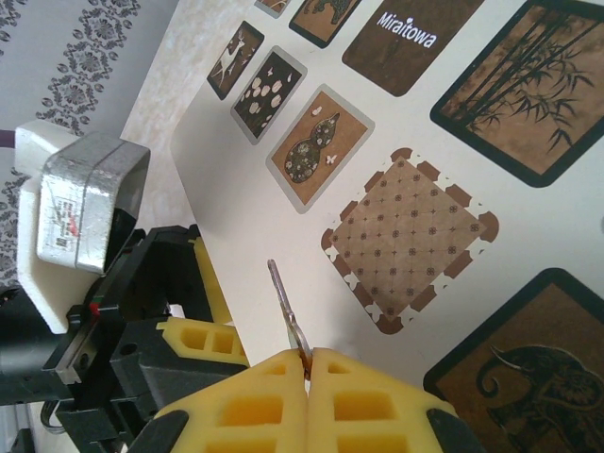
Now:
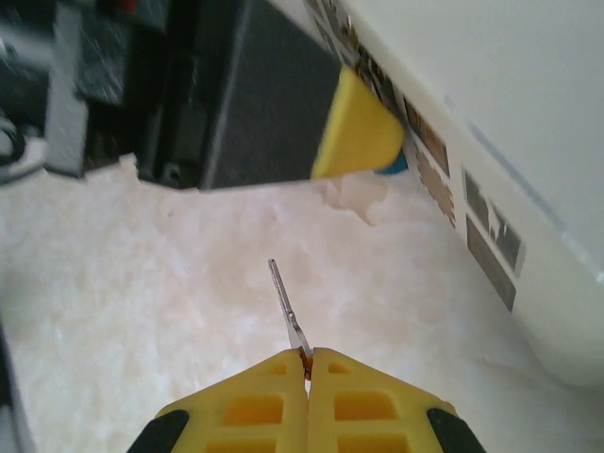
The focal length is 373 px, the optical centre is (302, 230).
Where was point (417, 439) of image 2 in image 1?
on the gripper
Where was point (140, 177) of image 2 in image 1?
moved
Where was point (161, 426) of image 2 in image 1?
on the gripper
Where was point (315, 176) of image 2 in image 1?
out of view
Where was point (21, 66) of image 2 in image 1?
out of view
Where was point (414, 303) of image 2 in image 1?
out of view
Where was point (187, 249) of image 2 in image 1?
hidden
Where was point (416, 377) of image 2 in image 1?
out of view
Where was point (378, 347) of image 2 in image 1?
out of view
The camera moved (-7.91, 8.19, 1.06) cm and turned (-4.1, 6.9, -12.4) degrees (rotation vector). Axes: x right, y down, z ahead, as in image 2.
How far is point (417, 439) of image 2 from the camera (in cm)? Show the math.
Match in image 1: it moves with the camera, so can't triangulate
Depth by eye: about 5.6 cm
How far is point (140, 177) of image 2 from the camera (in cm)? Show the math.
Match in image 1: it moved, so can't triangulate
Depth by eye: about 11.9 cm
